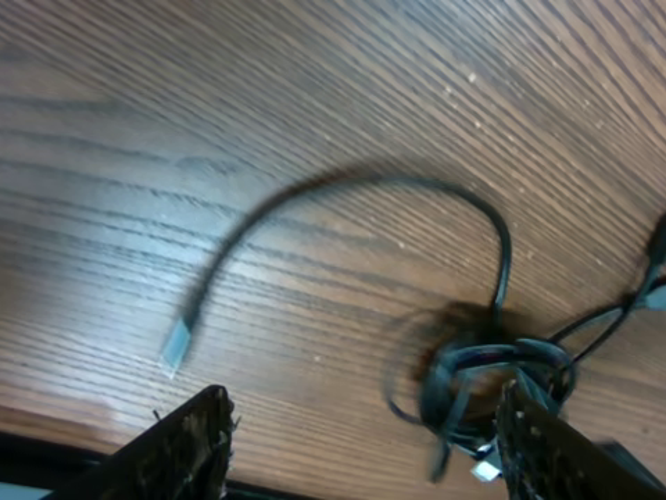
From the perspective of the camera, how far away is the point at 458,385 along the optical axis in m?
0.259

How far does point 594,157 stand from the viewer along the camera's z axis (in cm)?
19.6

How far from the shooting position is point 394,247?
0.706 ft

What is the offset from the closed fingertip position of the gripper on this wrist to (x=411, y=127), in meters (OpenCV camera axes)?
(0.025, -0.084, 0.088)

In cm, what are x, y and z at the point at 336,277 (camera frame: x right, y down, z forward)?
(0.2, 1.3, 22.2)

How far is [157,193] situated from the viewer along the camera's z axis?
192mm

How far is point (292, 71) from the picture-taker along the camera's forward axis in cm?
16.9

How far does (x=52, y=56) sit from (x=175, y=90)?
0.040 meters

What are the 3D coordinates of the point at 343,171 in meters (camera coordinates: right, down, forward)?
(0.005, -0.033, 0.192)

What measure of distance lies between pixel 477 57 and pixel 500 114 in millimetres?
26

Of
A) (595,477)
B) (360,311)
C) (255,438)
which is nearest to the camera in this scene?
(595,477)

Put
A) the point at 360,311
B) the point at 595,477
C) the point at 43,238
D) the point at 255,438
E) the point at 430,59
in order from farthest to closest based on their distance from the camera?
the point at 255,438
the point at 360,311
the point at 43,238
the point at 430,59
the point at 595,477

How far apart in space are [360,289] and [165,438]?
163 mm

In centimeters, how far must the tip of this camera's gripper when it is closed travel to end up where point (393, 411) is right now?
20.3

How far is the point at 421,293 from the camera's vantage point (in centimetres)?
23.2

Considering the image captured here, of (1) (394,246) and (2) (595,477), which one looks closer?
(2) (595,477)

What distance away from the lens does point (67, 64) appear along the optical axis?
0.536ft

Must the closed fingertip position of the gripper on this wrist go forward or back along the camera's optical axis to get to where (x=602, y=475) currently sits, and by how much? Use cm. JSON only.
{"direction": "back", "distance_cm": 3.8}

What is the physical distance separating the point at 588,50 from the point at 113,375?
0.271 meters

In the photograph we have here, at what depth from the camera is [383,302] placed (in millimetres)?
233

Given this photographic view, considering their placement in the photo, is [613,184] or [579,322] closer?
[613,184]

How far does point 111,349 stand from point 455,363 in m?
0.181

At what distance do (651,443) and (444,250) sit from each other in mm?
280

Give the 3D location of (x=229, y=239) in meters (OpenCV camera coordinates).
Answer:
(-0.046, -0.005, 0.206)

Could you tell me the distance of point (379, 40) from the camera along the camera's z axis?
0.165m

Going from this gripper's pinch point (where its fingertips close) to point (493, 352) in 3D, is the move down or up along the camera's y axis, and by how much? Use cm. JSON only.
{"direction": "down", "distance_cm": 2.3}
